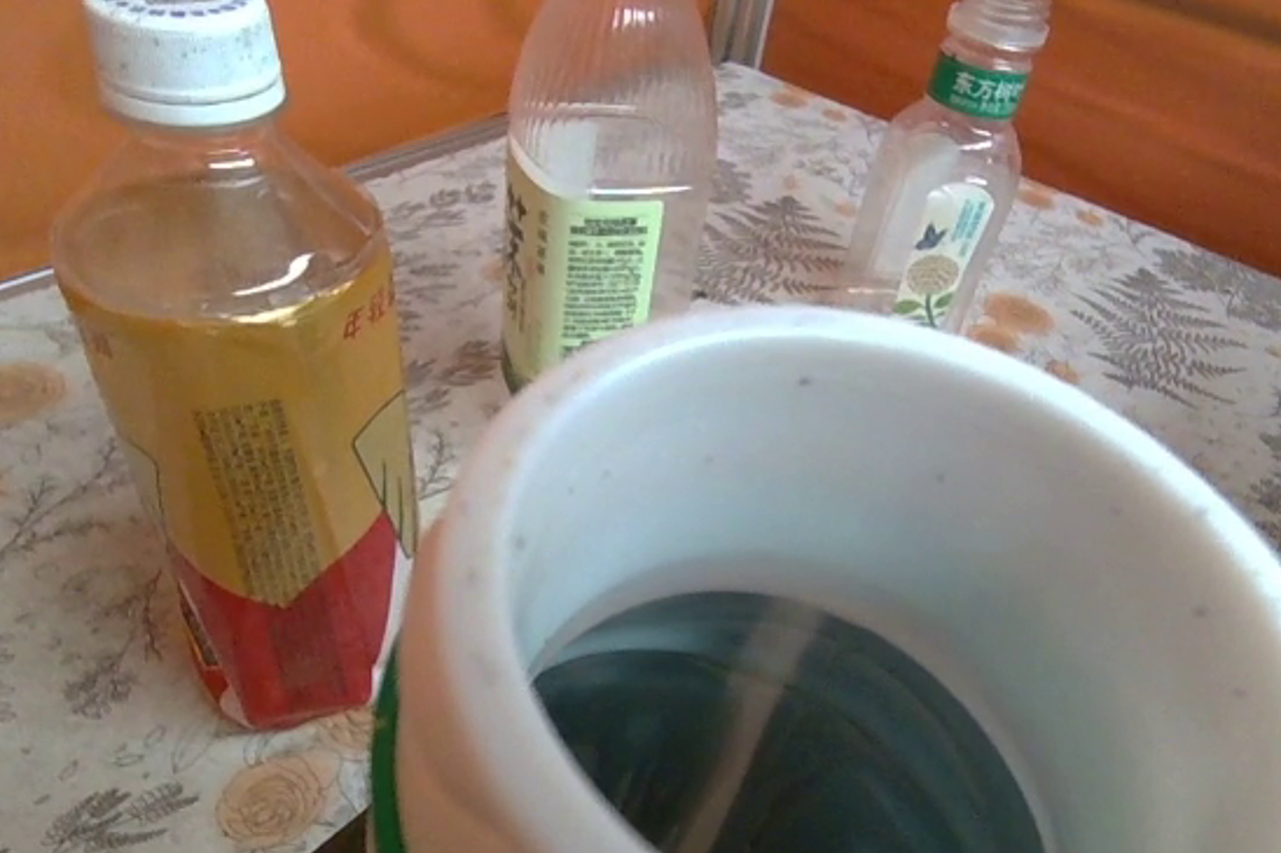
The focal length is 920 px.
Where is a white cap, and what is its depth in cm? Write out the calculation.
Pixel: (185, 40)
Edges: (97, 63), (272, 30)
Span in the image = sqrt((272 - 97)^2 + (63 - 30)^2) = 178 px
Real span: about 2.9 cm
Depth = focal length * real span / span in the image = 920 * 2.9 / 178 = 15.0 cm
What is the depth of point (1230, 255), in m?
0.646
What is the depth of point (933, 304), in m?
0.441
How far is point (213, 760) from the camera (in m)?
0.250
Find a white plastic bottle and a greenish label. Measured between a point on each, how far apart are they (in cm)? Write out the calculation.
White plastic bottle: at (611, 157), depth: about 26.8 cm
Greenish label: at (975, 92), depth: about 38.2 cm
Gap across the image: about 16.3 cm
Depth gap = 38.2 - 26.8 = 11.4 cm
Total distance = sqrt(gap across the image^2 + depth gap^2) = sqrt(16.3^2 + 11.4^2) = 19.9 cm
